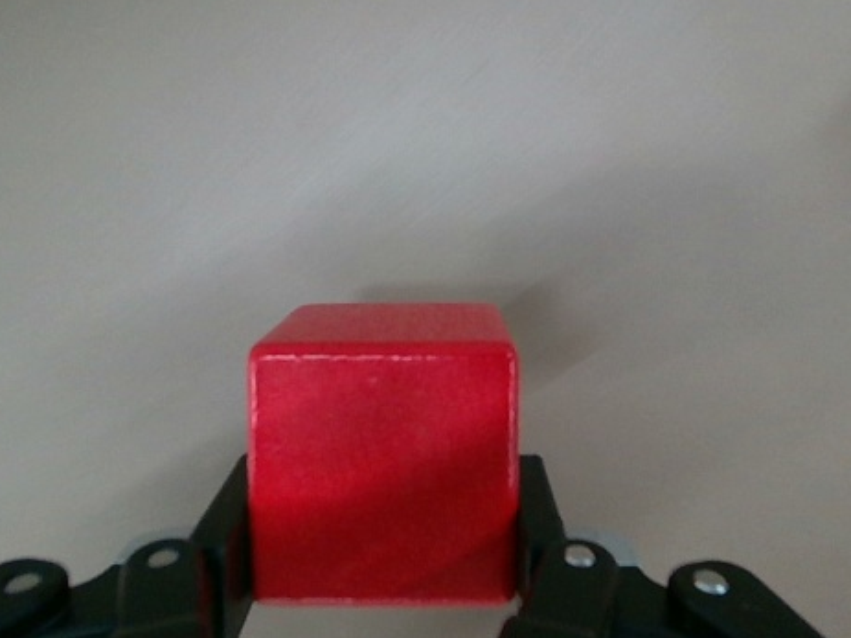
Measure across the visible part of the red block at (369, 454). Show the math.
Real size ≈ 4.9 cm
Edge pixels: (249, 454), (517, 454)
Apparent size = 517 - 249 = 268 px
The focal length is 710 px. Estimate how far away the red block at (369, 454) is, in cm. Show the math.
Depth = focal length · real size / apparent size = 710 · 4.9 / 268 = 13.0 cm
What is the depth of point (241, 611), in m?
0.13
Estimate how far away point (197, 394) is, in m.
0.22
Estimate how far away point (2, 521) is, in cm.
22.1
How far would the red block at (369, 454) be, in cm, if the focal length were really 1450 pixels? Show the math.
Depth = focal length · real size / apparent size = 1450 · 4.9 / 268 = 26.5 cm
